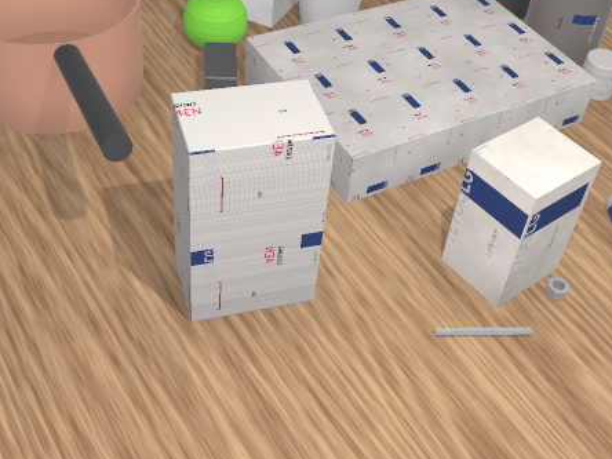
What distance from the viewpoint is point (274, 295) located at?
0.655 metres

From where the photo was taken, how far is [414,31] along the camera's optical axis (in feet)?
2.824

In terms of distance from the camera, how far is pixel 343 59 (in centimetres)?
81.4

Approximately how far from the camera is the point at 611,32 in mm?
995

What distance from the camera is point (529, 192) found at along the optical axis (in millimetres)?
601

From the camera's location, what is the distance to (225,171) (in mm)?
551

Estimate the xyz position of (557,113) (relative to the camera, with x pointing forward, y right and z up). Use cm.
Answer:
(83.1, 24.4, 11.2)

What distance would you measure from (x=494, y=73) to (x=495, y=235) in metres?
0.233

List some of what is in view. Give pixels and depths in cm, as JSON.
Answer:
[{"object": "box", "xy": [250, 195], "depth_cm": 57.2}, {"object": "pot", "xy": [48, 13], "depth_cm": 87.8}, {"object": "cylinder", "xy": [603, 72], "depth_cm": 86.9}]

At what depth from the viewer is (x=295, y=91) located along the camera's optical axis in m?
0.586

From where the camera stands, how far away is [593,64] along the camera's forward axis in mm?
871

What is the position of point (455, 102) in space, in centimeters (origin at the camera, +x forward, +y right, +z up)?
(78.1, 13.6, 11.5)
